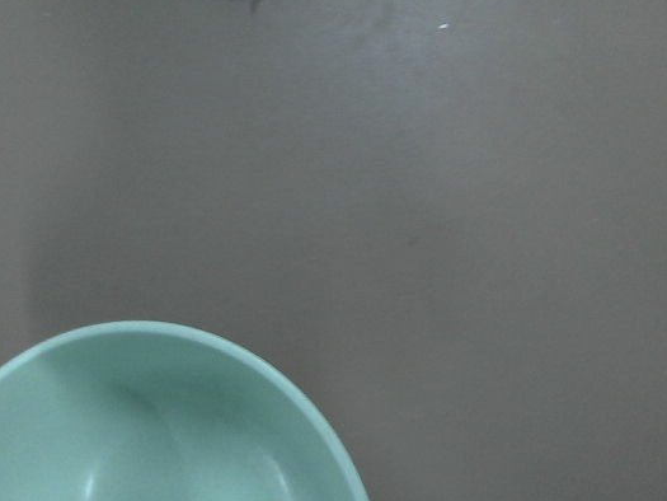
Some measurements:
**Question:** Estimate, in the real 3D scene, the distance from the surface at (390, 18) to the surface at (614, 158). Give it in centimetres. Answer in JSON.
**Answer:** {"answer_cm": 14.3}

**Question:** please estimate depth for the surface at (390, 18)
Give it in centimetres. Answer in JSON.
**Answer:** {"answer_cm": 32.9}

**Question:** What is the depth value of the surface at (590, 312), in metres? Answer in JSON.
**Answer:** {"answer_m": 0.310}

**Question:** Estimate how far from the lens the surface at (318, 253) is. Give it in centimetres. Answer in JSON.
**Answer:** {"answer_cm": 31.8}

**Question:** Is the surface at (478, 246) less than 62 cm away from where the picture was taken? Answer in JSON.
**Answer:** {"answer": true}

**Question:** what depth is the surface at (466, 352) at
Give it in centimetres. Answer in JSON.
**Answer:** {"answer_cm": 30.9}

